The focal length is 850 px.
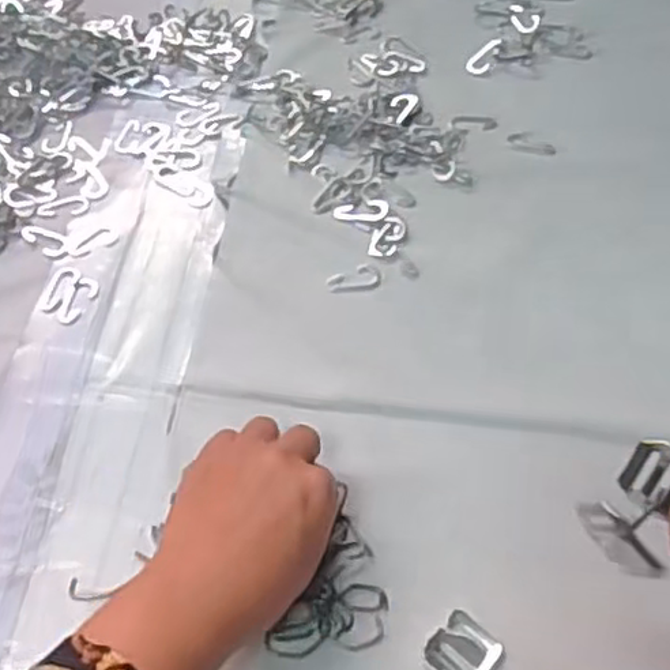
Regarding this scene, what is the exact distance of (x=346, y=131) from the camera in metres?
0.656

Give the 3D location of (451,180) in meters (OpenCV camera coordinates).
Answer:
(0.085, -0.115, 0.634)

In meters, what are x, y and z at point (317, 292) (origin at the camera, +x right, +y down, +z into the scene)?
(-0.012, -0.029, 0.574)

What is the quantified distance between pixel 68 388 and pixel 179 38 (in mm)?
360

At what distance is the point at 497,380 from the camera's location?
52.8 centimetres

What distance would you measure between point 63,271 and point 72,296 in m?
0.024

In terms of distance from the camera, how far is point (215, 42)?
0.726m

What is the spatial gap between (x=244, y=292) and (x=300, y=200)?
0.092 meters

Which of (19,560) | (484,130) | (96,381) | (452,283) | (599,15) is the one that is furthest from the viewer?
(599,15)

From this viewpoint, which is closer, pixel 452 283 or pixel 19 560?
pixel 19 560

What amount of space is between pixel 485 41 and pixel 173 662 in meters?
0.585

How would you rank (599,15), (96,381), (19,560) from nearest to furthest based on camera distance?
(19,560) < (96,381) < (599,15)

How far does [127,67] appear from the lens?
2.287 feet

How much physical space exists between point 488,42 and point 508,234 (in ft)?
0.740

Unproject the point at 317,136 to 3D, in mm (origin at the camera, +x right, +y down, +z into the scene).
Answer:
(-14, -154, 655)

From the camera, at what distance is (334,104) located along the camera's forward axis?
667mm

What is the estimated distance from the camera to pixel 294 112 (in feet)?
2.193

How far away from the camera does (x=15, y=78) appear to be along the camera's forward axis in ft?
2.184

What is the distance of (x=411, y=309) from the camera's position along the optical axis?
564 millimetres

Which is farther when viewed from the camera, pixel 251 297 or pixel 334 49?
pixel 334 49

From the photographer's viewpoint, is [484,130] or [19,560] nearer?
[19,560]

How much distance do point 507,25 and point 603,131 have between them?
0.149 m

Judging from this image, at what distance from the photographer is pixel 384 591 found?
1.508ft
